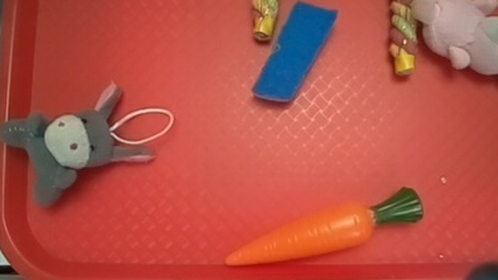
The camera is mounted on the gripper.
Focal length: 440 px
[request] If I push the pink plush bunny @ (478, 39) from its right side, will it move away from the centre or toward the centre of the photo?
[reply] toward the centre
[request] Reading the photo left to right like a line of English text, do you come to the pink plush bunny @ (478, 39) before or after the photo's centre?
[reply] after
